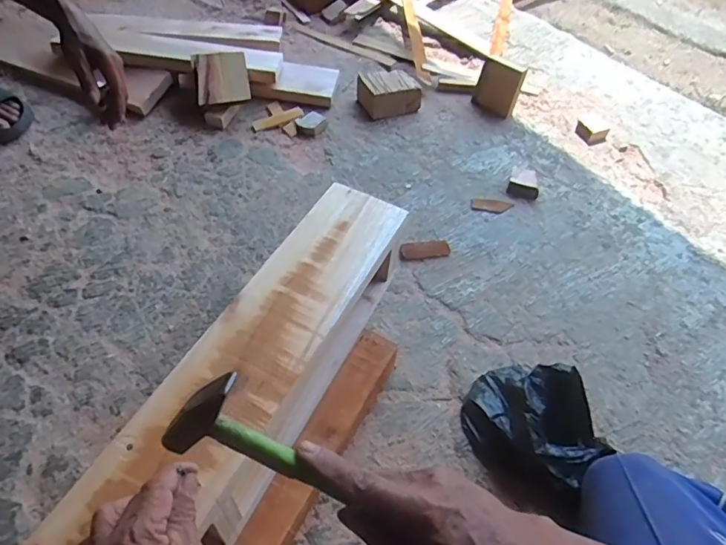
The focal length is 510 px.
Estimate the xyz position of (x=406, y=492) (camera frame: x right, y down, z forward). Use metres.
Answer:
(0.027, 0.138, 0.323)

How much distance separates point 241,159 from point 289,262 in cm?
50.9

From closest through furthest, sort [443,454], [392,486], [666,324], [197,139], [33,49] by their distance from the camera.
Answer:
[392,486] → [443,454] → [666,324] → [197,139] → [33,49]

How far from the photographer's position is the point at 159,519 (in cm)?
36.9

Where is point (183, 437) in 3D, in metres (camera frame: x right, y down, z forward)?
(-0.118, 0.109, 0.338)

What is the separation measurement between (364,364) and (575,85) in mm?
957

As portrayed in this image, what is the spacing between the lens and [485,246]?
925 millimetres

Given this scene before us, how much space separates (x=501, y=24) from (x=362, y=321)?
42.74 inches

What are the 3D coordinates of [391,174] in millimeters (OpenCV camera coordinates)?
(57, -197, 1030)

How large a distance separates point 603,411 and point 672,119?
2.697ft

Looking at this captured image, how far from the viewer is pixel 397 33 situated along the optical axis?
4.521 feet

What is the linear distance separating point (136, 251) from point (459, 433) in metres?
0.593

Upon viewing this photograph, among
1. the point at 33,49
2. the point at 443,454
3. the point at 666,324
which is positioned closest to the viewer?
the point at 443,454

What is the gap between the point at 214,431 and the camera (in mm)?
321

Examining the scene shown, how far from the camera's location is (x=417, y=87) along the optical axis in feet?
3.658

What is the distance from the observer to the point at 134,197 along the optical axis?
940mm

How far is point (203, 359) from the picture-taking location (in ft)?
1.693

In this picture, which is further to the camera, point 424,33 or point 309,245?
point 424,33

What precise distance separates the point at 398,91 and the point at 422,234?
1.227 feet

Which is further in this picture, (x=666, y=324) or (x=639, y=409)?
(x=666, y=324)

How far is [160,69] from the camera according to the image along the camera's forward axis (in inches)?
43.28

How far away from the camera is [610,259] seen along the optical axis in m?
0.927
